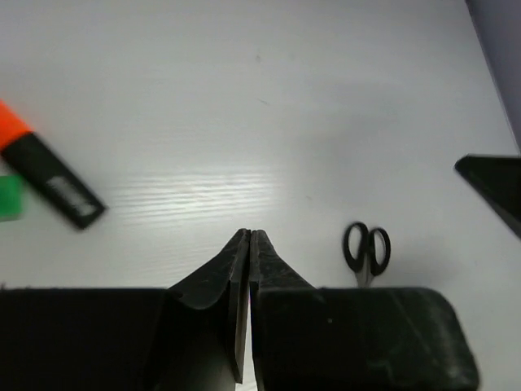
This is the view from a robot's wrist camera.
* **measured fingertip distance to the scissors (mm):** 213
